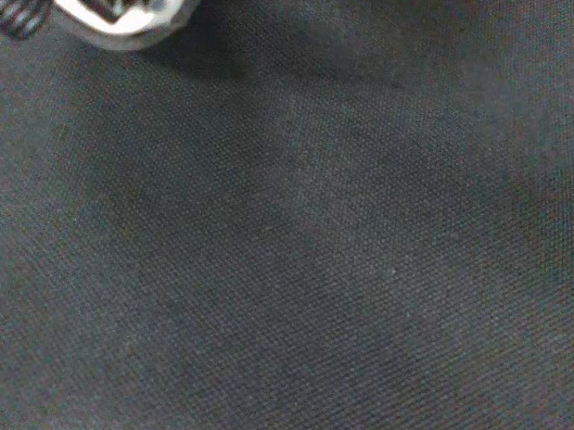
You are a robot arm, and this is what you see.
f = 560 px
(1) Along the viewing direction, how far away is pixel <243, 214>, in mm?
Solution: I'd estimate 104 mm.
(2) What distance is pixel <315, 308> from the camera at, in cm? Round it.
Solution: Around 10 cm.
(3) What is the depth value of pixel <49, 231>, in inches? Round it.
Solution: Depth: 4 in.
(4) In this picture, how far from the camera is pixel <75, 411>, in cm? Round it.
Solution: 9 cm or so.
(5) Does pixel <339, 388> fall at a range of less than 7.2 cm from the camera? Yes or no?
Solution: No.
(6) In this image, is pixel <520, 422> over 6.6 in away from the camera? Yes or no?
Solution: No.
